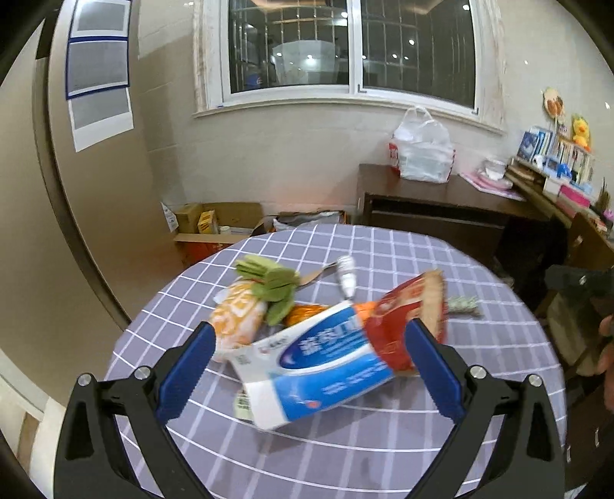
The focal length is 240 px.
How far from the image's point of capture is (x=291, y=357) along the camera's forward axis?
0.621 ft

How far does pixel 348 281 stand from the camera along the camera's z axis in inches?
11.37

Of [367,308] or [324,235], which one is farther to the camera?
[324,235]

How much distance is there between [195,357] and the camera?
0.083 meters

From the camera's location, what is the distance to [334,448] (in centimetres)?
14.6

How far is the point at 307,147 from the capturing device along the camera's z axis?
105.9 cm

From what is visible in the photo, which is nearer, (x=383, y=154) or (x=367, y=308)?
(x=367, y=308)

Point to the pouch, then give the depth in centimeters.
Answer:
(400, 320), 20.9 centimeters

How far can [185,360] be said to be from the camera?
0.075 metres

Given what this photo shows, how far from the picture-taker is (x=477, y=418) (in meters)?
0.041

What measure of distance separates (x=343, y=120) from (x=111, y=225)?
1.058 meters

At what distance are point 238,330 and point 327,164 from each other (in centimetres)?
104.7

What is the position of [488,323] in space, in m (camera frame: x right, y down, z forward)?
(0.234, 0.086, 0.233)

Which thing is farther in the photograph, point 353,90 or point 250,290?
point 353,90

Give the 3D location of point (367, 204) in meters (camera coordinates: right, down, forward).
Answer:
(0.194, -0.172, 0.744)

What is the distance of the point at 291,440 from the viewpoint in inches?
6.06

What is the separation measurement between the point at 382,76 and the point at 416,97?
0.198m

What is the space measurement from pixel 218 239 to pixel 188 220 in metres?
0.219
